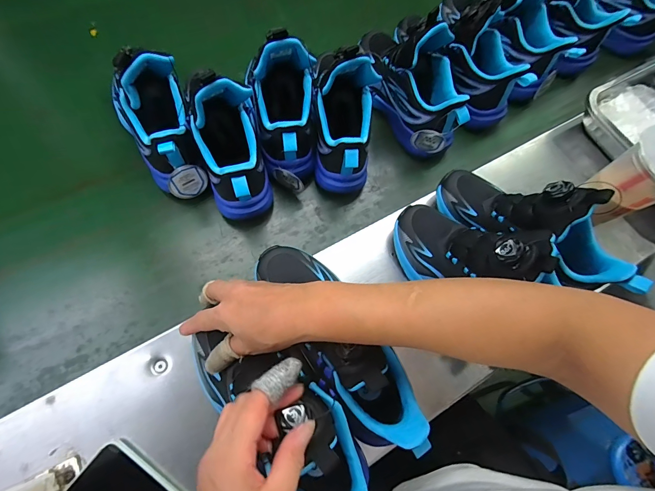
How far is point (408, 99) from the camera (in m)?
0.450
